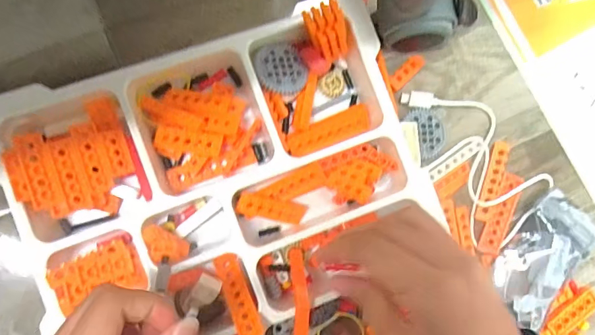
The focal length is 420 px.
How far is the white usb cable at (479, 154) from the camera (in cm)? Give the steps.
Endpoints: (401, 93), (502, 247)
Physical size ≈ 14.3 cm
Apparent size = √((502 − 401)² + (247 − 93)²) = 184 px
Distance from the camera = focal length × physical size / apparent size = 420 × 14.3 / 184 = 32.6 cm
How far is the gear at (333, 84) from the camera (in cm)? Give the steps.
Endpoints: (333, 71), (333, 98)
Physical size ≈ 2.1 cm
Apparent size = 98 − 71 = 27 px
Distance from the camera = focal length × physical size / apparent size = 420 × 2.1 / 27 = 32.7 cm
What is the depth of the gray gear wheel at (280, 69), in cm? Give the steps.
Endpoints: (254, 69), (308, 69)
Physical size ≈ 3.9 cm
Apparent size = 308 − 254 = 54 px
Distance from the camera = focal length × physical size / apparent size = 420 × 3.9 / 54 = 30.3 cm
